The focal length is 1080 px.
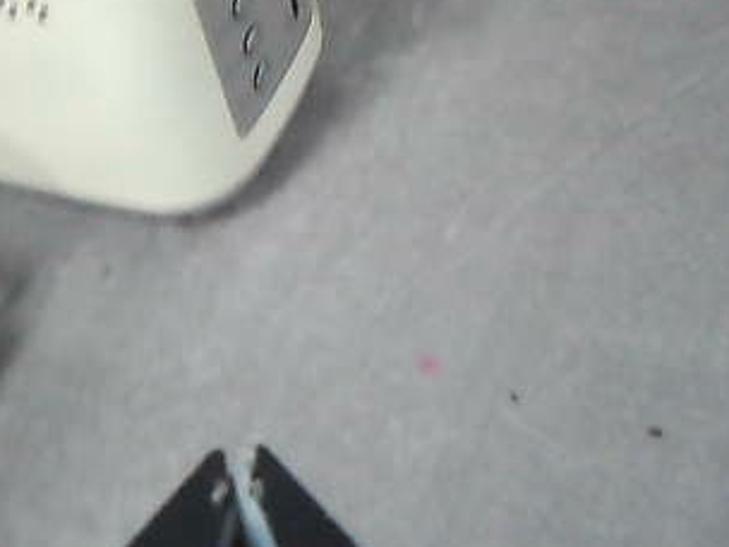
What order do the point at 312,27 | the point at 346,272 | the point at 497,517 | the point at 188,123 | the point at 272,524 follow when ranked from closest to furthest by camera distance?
1. the point at 272,524
2. the point at 497,517
3. the point at 188,123
4. the point at 346,272
5. the point at 312,27

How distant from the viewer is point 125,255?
1.642ft

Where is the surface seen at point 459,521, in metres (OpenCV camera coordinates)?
(0.035, 0.093, 0.412)

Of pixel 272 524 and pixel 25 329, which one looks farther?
pixel 25 329

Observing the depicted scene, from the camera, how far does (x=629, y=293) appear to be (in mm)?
459

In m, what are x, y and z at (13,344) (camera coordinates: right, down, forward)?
(-0.160, 0.032, 0.480)

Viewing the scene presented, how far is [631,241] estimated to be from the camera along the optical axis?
47.3 centimetres

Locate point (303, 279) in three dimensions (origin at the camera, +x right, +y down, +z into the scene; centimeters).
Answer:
(-2.7, 0.3, 48.1)

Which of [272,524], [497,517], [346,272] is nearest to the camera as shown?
[272,524]

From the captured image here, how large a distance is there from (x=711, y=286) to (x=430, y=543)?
156 millimetres

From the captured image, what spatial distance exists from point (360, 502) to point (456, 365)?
70 mm

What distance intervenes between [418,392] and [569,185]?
12.1cm

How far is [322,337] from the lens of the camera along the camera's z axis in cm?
46.3

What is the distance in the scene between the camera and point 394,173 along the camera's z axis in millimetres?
508

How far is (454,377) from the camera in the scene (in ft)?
1.463

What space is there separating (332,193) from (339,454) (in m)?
0.133

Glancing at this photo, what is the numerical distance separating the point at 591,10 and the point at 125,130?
24.7 cm

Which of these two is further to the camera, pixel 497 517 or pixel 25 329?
pixel 25 329

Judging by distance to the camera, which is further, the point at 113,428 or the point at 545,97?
the point at 545,97

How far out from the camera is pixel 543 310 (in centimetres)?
45.9

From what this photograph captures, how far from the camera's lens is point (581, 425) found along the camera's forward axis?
0.429 m

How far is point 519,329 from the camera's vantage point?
45.5cm

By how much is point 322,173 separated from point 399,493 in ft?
0.540
